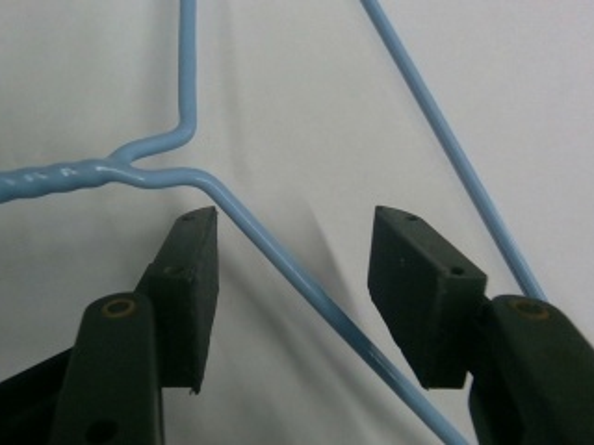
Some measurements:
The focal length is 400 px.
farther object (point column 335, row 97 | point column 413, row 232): point column 335, row 97
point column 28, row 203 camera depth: 9.8 cm
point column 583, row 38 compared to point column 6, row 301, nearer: point column 6, row 301
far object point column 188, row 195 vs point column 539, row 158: point column 539, row 158
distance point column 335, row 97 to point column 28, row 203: 10.1 cm
